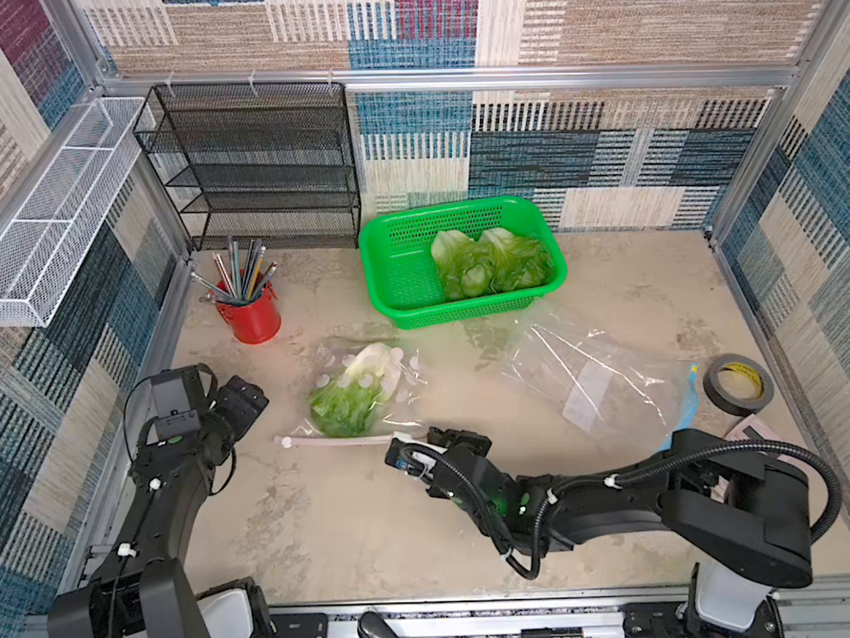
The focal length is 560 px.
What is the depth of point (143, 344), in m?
1.105
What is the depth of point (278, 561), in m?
0.820
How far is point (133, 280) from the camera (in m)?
1.068
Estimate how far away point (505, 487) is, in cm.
67.3
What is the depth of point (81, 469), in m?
0.896
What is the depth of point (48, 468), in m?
0.821
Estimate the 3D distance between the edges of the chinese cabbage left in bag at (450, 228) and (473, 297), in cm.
14.4
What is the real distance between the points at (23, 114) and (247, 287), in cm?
41.8
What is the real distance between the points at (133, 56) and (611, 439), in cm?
101.5
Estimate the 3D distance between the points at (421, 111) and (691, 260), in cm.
65.8
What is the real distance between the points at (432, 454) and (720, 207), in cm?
93.0
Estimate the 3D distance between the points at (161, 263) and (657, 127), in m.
1.047
